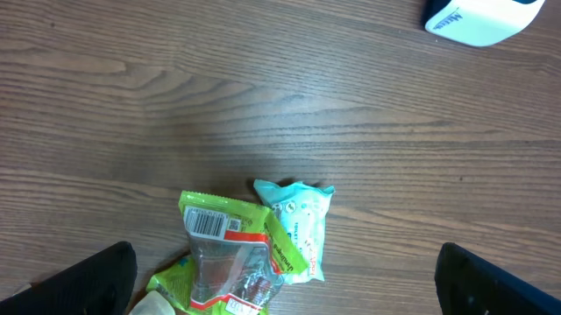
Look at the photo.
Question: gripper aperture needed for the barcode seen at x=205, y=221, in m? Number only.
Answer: 0.023

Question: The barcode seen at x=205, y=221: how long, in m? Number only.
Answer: 0.034

